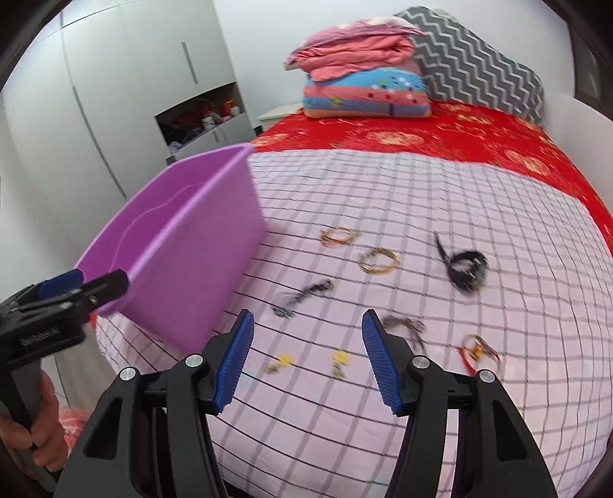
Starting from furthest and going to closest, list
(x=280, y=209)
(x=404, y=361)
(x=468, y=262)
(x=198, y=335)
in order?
(x=280, y=209)
(x=468, y=262)
(x=198, y=335)
(x=404, y=361)

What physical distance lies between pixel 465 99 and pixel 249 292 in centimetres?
178.1

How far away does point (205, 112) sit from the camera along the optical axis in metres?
1.860

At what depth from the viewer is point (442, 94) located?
111.4cm

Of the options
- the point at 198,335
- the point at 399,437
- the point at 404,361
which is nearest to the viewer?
the point at 404,361

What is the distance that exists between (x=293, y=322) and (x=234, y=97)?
99.69 inches

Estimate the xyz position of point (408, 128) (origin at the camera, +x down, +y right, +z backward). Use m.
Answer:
(-0.579, 0.439, -0.837)

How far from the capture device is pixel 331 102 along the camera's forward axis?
0.953m

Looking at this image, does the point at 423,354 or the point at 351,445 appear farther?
the point at 423,354

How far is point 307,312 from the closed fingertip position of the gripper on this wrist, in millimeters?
224

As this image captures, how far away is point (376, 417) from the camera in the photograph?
226mm

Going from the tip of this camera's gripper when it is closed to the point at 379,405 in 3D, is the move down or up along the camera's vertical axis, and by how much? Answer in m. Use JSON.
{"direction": "down", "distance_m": 0.137}

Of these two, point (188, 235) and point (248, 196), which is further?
point (248, 196)

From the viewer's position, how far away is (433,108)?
41.37 inches

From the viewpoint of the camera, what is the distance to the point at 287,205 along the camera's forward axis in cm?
54.4

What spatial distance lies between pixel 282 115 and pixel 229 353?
1.949 meters

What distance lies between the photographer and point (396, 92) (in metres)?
0.803

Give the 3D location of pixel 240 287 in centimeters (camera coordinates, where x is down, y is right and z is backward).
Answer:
(4.5, -11.9, -40.1)

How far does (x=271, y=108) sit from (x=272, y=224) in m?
2.095

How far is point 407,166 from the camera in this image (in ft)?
1.941

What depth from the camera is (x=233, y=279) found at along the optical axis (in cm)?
38.7

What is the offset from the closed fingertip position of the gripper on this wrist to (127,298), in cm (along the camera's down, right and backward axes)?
(0.0, -18.1, -5.2)

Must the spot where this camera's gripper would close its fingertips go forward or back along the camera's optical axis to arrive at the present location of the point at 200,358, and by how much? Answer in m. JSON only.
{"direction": "back", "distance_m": 0.053}

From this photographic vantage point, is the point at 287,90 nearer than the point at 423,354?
No

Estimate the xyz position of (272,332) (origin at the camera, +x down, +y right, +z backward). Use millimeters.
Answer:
(105, -53, -335)

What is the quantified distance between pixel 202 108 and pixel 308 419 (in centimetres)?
264.2

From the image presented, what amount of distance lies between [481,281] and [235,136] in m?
2.405
